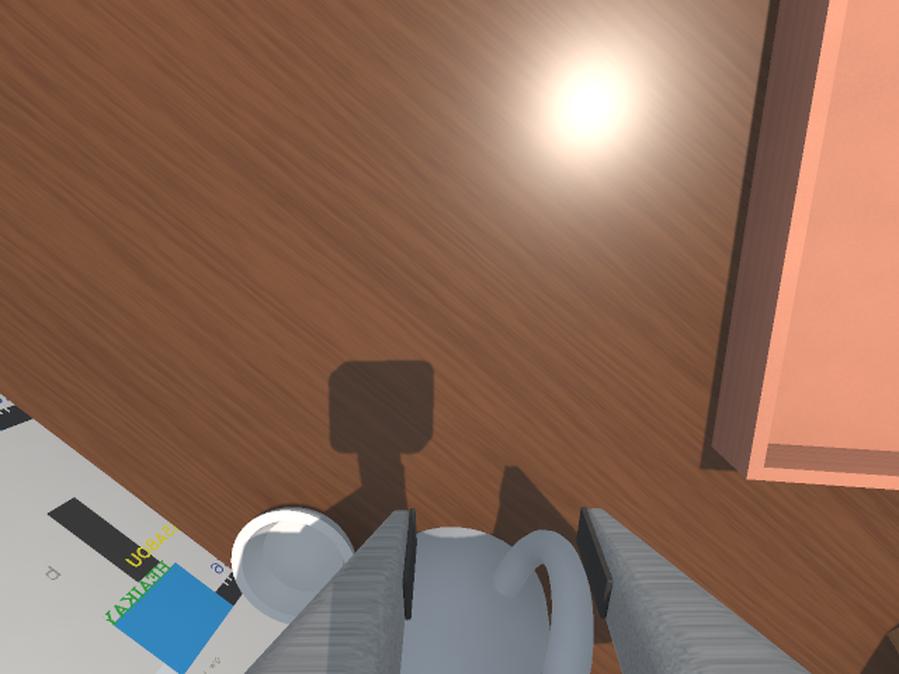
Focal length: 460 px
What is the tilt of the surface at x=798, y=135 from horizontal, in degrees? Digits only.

89

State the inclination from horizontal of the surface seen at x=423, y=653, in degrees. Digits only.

90

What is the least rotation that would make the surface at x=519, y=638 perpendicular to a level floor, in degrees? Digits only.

0

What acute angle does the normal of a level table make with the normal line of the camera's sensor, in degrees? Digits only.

13

